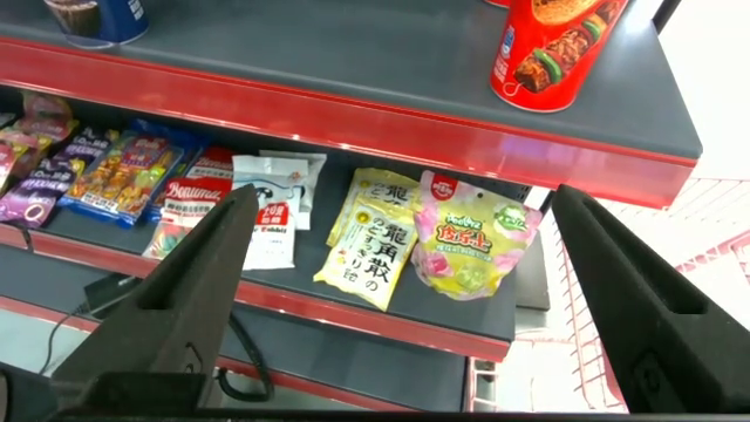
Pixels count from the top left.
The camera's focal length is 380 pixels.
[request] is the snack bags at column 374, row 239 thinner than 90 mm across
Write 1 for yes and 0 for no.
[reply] 0
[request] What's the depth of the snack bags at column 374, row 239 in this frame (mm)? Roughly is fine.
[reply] Approx. 670 mm.
